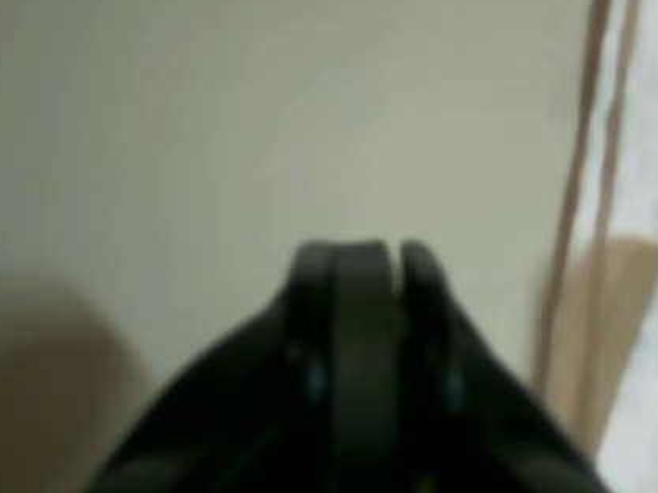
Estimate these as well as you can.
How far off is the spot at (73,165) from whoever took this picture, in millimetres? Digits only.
204
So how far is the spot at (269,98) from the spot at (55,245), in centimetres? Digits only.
5.9
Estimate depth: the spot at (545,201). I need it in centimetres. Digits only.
18.0
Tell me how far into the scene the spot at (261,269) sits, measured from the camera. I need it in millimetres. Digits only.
188
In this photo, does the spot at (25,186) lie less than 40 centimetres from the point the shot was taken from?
yes
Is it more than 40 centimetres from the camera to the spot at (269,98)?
no
